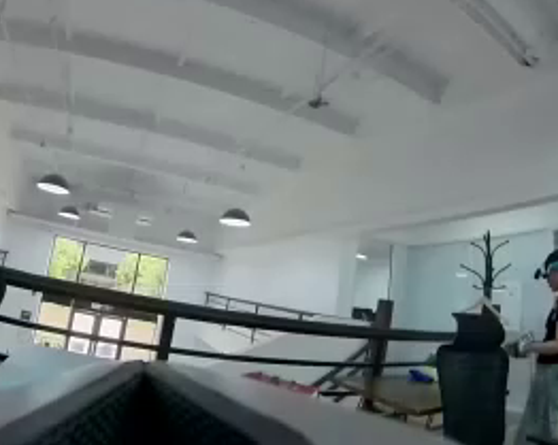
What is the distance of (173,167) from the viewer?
592.8cm

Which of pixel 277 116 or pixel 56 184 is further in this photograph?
pixel 277 116

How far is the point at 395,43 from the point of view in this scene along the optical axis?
3.263 m

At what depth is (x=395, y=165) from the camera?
4556 mm

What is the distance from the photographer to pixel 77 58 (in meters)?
3.244

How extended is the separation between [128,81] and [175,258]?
3.936 m

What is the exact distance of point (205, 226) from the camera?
7.145 metres

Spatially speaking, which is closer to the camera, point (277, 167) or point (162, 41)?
point (162, 41)

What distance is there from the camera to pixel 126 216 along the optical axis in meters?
6.147

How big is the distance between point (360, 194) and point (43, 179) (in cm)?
462.6

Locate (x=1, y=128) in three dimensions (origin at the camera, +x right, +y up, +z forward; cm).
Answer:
(-454.3, 163.0, 390.0)

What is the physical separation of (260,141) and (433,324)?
4.083m

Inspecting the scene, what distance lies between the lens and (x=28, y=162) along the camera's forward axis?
5.041 meters

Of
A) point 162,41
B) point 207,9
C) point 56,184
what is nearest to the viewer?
point 207,9

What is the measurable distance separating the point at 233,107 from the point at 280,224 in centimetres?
256.0

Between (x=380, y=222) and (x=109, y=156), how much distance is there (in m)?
4.636

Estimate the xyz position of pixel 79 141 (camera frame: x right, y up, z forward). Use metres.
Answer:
(-3.550, 1.520, 4.979)

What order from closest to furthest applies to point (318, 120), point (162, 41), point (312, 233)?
point (162, 41) < point (318, 120) < point (312, 233)

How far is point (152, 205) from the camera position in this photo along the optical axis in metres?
6.488

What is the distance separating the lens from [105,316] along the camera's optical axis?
6610 mm

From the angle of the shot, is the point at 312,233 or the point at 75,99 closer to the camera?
the point at 75,99

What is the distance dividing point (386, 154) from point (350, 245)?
1.540 meters

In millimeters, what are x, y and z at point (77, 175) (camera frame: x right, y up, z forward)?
(-3974, 957, 5540)
